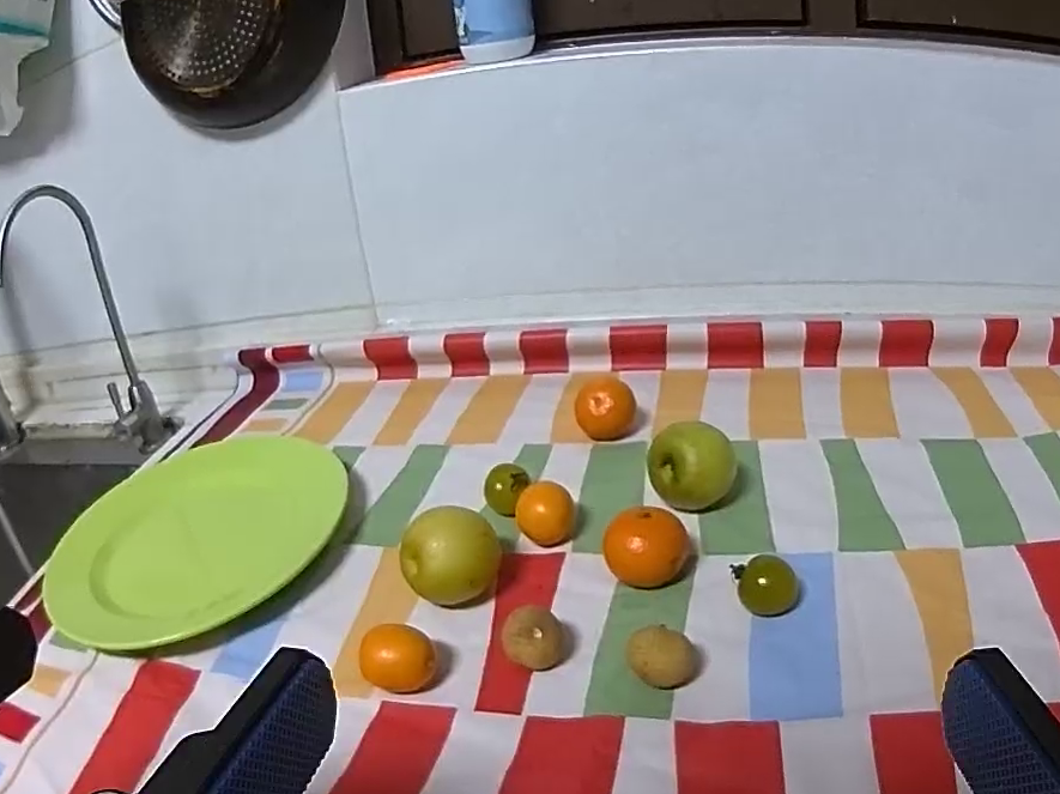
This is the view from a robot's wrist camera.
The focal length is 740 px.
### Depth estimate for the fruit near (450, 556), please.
Around 33.8 centimeters.

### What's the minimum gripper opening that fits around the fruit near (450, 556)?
Around 5.1 centimeters.

